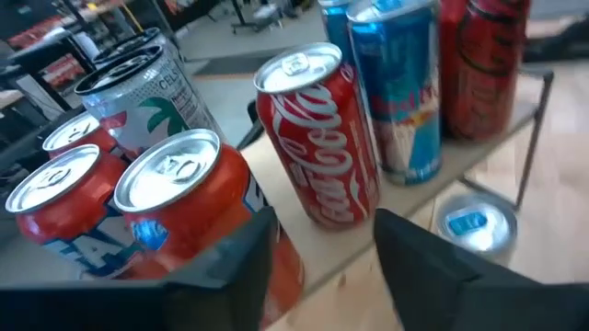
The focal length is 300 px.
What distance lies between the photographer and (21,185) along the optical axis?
17.7cm

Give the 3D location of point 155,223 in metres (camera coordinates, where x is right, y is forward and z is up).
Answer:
(-0.061, 0.128, -0.024)

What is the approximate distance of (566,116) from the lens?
1.395 ft

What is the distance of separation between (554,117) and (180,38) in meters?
5.395

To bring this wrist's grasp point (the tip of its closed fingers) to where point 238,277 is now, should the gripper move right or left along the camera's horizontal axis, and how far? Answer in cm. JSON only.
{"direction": "left", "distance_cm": 2.2}

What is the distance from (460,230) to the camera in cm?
21.1

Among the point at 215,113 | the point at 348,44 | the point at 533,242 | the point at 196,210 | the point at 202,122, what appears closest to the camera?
the point at 196,210

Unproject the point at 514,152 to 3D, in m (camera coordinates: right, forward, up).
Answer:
(0.300, 0.407, 0.022)

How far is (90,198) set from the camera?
16.4 cm

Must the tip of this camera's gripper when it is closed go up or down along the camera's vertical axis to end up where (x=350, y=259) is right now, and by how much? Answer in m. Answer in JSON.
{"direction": "down", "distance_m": 0.047}

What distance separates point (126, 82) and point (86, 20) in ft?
12.349

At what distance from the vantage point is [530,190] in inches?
14.13

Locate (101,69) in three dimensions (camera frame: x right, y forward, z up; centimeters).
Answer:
(-12.3, 18.6, 6.2)

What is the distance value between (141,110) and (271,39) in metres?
3.691

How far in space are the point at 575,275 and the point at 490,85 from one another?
0.219 m

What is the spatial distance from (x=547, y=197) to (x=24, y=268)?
2633 millimetres

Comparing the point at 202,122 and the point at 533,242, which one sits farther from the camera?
the point at 533,242

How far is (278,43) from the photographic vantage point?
333.9cm

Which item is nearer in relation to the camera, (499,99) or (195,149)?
(195,149)

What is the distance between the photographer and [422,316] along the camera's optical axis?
2.87 inches

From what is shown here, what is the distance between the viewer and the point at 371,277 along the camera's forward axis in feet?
1.129

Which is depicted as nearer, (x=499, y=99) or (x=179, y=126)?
(x=179, y=126)

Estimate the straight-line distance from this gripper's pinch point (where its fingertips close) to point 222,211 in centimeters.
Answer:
5.1

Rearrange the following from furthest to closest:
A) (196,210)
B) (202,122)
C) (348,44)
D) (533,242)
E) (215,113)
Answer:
(215,113), (533,242), (348,44), (202,122), (196,210)

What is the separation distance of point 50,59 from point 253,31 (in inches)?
89.07

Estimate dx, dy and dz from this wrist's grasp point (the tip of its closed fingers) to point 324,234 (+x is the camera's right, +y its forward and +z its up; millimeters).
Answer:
(11, 122, -33)

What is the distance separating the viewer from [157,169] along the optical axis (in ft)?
0.470
